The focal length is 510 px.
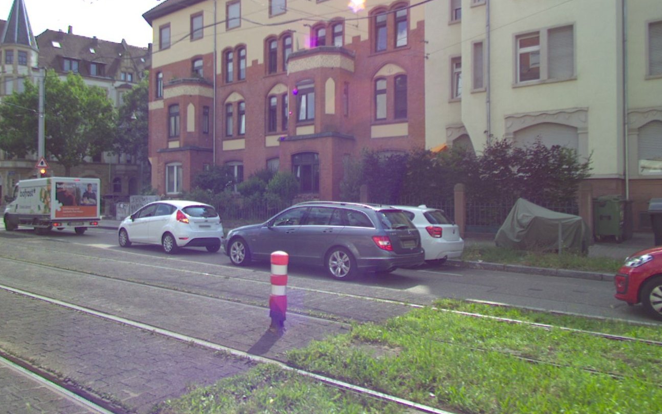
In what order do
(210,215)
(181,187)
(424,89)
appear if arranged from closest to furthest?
(210,215)
(424,89)
(181,187)

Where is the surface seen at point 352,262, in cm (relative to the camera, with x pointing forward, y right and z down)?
(957, 38, 98)

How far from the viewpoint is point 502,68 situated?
68.6ft

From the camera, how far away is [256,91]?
3031 centimetres

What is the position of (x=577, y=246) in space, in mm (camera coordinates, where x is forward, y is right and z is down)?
(13208, 5810, 887)

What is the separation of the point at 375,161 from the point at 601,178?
7.72 metres

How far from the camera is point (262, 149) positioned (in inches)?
1183

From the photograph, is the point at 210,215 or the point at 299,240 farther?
the point at 210,215

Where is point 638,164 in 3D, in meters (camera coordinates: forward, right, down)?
(19.93, 10.86, -1.50)

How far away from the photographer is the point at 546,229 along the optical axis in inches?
523

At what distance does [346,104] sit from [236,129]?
843cm

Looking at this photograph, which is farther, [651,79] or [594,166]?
[651,79]

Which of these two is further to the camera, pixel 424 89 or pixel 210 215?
pixel 424 89

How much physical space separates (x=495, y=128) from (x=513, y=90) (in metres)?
1.54

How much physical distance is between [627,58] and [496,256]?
11.4 metres

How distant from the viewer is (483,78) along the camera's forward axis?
2129cm

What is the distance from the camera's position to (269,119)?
30.2m

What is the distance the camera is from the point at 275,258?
1075 cm

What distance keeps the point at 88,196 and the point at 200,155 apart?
12.3 m

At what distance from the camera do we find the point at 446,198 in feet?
59.0

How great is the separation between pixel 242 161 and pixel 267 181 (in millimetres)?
4316

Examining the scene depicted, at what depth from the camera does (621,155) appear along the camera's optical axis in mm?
19534

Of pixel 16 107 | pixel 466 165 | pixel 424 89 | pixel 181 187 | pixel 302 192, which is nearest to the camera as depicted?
pixel 466 165
